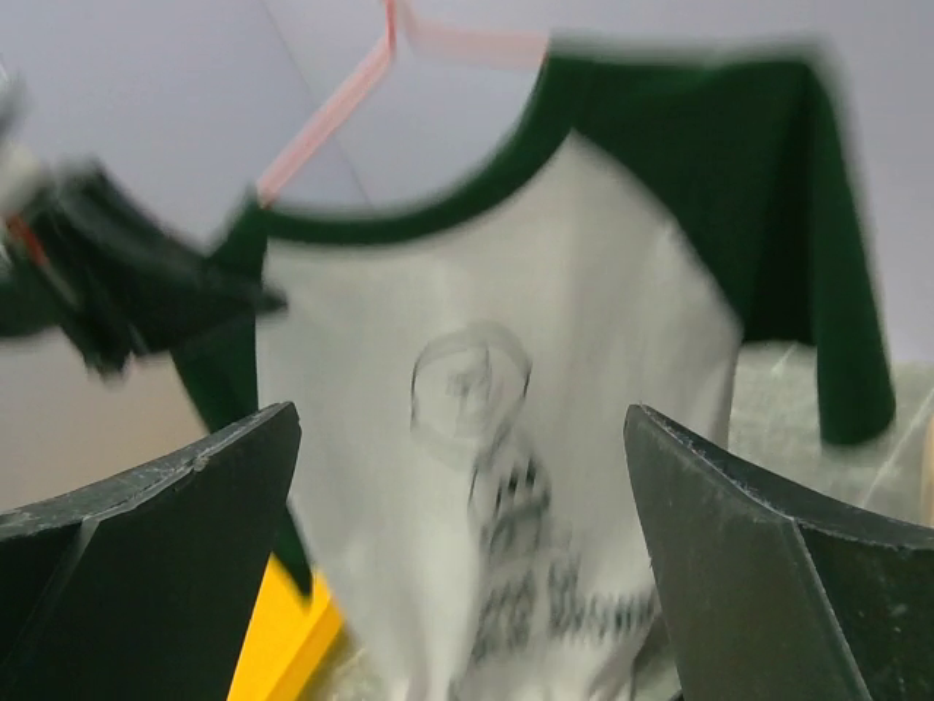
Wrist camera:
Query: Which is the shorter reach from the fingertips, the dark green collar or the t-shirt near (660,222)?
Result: dark green collar
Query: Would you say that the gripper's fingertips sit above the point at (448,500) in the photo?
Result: yes
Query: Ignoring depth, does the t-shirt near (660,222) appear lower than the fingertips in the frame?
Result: no
